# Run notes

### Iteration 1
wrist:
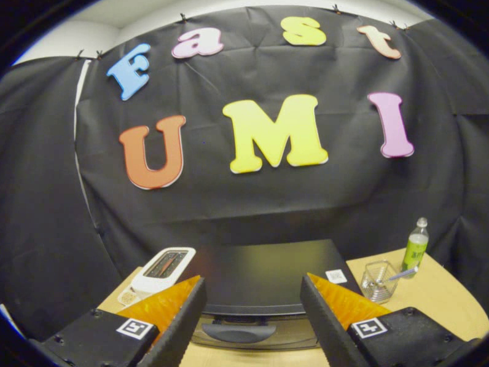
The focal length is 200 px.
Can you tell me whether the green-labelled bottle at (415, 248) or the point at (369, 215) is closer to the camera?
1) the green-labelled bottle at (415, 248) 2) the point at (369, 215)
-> 1
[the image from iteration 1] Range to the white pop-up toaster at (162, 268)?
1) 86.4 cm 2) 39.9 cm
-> 2
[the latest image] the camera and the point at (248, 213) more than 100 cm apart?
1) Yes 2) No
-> 2

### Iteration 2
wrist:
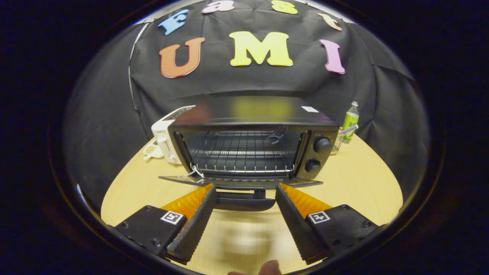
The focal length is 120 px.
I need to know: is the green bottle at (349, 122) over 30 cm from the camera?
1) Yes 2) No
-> 1

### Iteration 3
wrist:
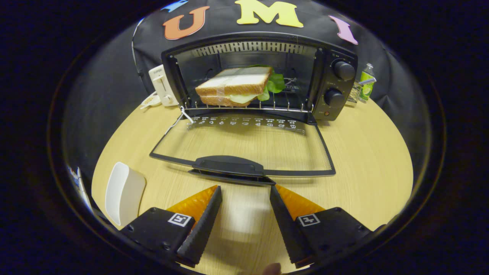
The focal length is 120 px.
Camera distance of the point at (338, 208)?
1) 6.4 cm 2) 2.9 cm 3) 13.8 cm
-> 1
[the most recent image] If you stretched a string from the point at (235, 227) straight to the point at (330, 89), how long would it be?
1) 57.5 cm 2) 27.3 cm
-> 2
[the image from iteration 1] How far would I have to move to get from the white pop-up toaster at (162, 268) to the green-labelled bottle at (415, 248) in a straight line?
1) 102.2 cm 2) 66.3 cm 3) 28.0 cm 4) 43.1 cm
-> 2
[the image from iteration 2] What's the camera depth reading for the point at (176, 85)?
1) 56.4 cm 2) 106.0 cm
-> 1
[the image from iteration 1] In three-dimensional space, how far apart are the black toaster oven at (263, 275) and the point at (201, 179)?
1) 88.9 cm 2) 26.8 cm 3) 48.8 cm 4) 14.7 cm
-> 3
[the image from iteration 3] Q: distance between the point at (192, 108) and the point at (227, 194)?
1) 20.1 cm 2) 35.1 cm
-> 1
